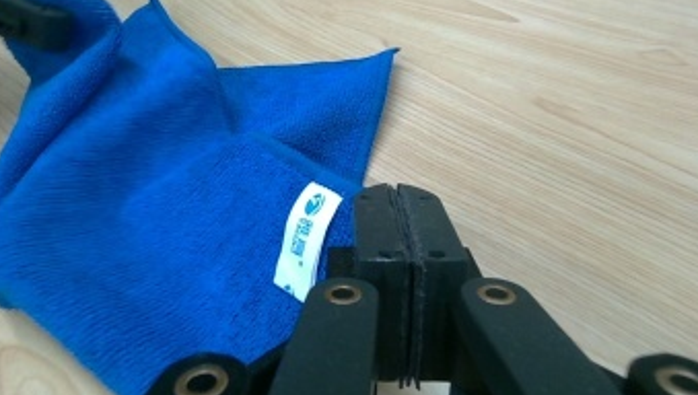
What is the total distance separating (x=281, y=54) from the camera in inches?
10.24

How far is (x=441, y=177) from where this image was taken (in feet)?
0.640

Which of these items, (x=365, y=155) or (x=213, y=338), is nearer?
(x=213, y=338)

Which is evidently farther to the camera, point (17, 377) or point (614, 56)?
point (614, 56)

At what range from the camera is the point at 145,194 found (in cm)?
20.6

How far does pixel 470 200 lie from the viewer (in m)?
0.187

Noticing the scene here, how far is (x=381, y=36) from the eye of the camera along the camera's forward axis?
0.257 meters

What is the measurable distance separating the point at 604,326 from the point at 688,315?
0.028m

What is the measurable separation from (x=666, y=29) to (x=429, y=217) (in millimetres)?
216

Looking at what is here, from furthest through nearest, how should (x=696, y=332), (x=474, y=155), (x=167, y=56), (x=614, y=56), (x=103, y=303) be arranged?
1. (x=167, y=56)
2. (x=614, y=56)
3. (x=474, y=155)
4. (x=103, y=303)
5. (x=696, y=332)

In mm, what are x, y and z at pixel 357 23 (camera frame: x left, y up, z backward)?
(-5, 104, -267)

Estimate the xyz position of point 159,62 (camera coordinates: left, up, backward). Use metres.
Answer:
(0.104, 0.074, -0.245)

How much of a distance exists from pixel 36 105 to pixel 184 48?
3.12 inches

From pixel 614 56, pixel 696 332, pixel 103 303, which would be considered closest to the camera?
pixel 696 332

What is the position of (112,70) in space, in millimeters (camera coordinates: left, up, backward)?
(130, 69, -244)

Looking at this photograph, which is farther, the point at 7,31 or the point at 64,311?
the point at 7,31

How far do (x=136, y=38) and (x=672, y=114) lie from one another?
11.35 inches

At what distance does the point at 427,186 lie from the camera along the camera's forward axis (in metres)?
0.194

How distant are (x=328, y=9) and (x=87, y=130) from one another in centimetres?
15.6

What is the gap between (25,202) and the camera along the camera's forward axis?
0.619 feet

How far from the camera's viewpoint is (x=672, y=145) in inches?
7.39

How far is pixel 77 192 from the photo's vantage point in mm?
197

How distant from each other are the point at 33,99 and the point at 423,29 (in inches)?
8.35
